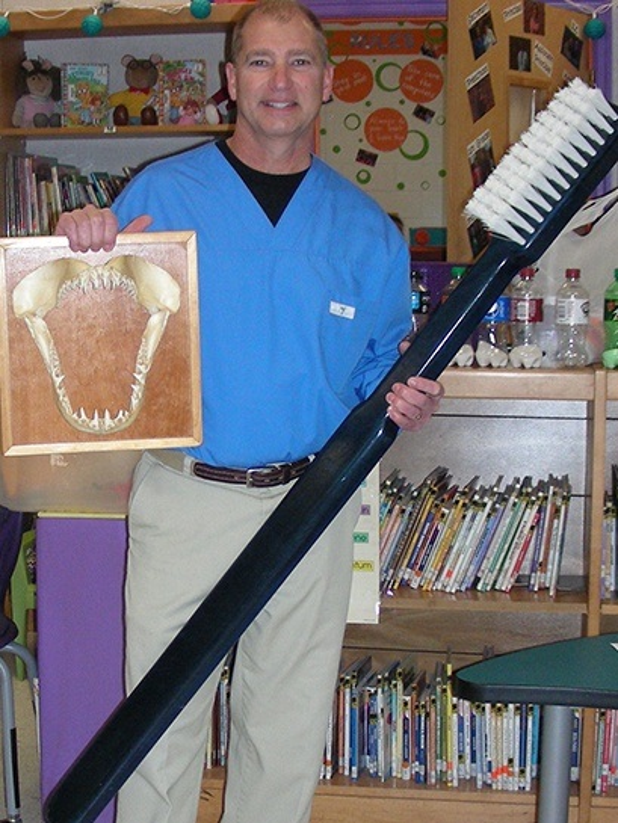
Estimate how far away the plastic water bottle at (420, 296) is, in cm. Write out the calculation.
Endpoints: (416, 269), (419, 329)
Actual size ~ 13.5 cm
Apparent size = sqrt((419 - 416)**2 + (329 - 269)**2) = 60 px
Focal length ~ 1120 px
Distance from the camera = focal length * actual size / apparent size = 1120 * 13.5 / 60 = 252.0 cm
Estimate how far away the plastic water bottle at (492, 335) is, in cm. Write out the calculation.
Endpoints: (501, 295), (495, 368)
Actual size ~ 15.4 cm
Apparent size = sqrt((501 - 495)**2 + (368 - 295)**2) = 73 px
Distance from the camera = focal length * actual size / apparent size = 1120 * 15.4 / 73 = 236.3 cm
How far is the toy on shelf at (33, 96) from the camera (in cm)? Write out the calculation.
Endpoints: (37, 57), (37, 127)
Actual size ~ 23.1 cm
Apparent size = 127 - 57 = 70 px
Distance from the camera = focal length * actual size / apparent size = 1120 * 23.1 / 70 = 369.6 cm
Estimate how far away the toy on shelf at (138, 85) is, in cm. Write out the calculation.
Endpoints: (133, 56), (133, 124)
Actual size ~ 22.5 cm
Apparent size = 124 - 56 = 68 px
Distance from the camera = focal length * actual size / apparent size = 1120 * 22.5 / 68 = 370.6 cm
